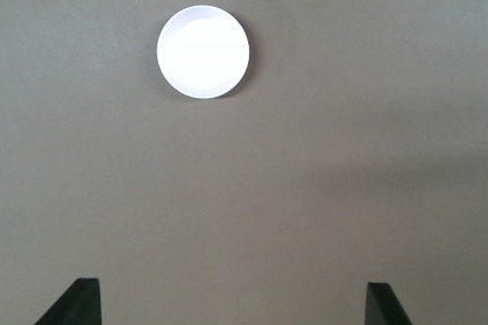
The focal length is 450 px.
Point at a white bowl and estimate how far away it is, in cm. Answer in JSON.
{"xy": [203, 42], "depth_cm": 60.8}
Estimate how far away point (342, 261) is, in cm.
66.5
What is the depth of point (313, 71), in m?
0.626
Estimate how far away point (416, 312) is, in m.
0.677
